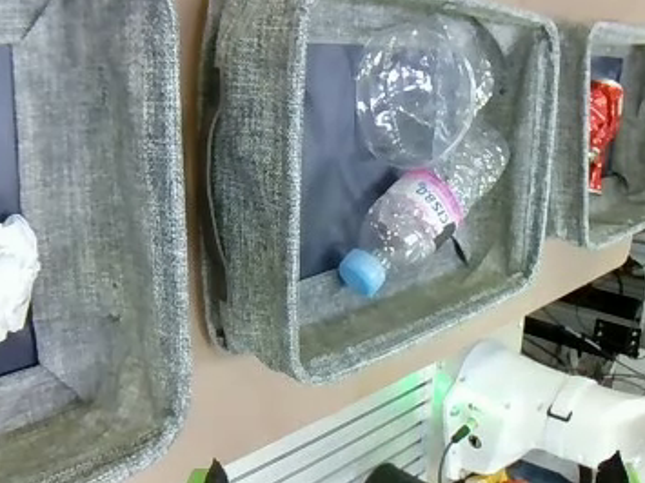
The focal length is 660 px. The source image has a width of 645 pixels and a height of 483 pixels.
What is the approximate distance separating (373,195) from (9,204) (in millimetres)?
263

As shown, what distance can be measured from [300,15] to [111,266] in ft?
0.490

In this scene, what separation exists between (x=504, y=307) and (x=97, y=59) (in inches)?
20.00

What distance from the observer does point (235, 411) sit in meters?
0.431

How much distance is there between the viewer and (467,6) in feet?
1.325

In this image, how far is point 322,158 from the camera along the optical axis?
433mm

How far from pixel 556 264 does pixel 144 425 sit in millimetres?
574

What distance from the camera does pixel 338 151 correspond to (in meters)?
0.442

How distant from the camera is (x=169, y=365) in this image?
0.288 metres

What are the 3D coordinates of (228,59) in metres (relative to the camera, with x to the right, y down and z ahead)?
(-0.049, -0.094, 0.331)

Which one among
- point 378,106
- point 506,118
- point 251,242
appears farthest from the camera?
point 506,118

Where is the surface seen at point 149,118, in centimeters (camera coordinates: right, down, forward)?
(-7.0, -5.0, 25.8)

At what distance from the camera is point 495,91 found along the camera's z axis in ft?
1.716

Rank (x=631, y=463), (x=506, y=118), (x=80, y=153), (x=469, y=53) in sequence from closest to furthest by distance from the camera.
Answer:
(x=80, y=153) < (x=469, y=53) < (x=506, y=118) < (x=631, y=463)

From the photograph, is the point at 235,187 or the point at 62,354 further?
the point at 235,187

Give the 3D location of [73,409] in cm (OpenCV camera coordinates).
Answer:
(-13.0, 8.4, 31.9)

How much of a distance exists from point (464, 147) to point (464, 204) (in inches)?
1.74

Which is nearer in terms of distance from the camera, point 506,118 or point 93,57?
point 93,57

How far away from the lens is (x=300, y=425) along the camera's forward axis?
48.1 cm

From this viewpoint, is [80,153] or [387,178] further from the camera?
[387,178]

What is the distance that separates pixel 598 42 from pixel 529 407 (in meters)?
0.472

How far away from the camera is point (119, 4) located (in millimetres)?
256

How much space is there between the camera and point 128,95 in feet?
0.862
